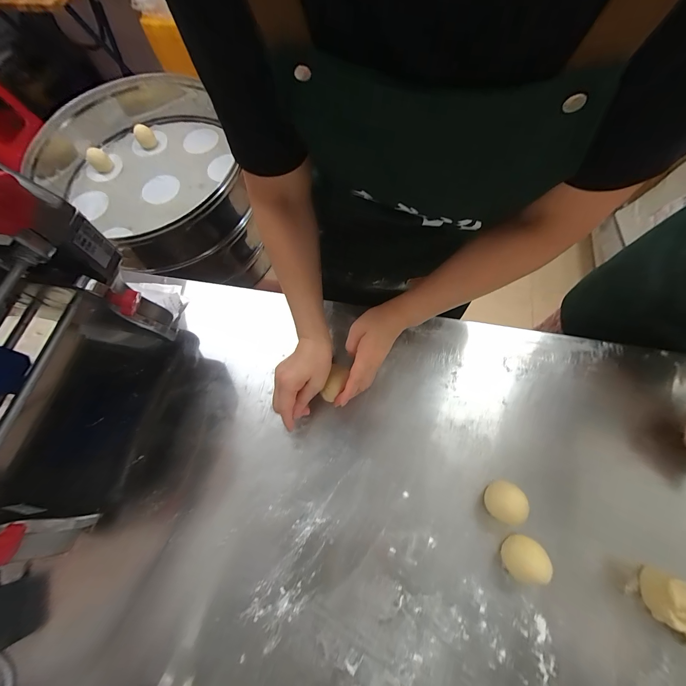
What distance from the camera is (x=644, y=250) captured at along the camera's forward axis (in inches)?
21.02

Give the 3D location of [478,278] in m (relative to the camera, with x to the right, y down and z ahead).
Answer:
(0.161, -0.077, 0.350)

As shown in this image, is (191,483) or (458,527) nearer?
(458,527)

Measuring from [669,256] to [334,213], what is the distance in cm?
54.2

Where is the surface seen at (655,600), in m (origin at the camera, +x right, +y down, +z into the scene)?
(0.367, 0.302, 0.345)

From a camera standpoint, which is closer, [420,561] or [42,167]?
[420,561]

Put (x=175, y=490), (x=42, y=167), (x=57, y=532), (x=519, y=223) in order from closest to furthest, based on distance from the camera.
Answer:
(x=519, y=223)
(x=57, y=532)
(x=175, y=490)
(x=42, y=167)

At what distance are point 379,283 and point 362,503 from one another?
337 mm

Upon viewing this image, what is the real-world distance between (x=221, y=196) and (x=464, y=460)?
0.69 meters

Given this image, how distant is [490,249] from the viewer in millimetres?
340

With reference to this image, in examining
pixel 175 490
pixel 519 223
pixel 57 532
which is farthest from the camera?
pixel 175 490

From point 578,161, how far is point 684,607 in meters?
0.48

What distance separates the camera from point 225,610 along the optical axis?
36.8 cm

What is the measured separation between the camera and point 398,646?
35.3 centimetres

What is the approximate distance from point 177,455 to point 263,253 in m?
0.58

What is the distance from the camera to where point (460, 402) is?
45.4 cm

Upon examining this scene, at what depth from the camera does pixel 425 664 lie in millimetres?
346

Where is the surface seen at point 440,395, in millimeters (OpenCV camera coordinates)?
(153, 82, 462)

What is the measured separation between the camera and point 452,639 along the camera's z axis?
0.35 m

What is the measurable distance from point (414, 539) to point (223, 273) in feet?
2.42

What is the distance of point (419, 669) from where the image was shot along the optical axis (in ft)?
1.13

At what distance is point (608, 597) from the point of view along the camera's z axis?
1.193 ft

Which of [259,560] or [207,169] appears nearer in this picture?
[259,560]
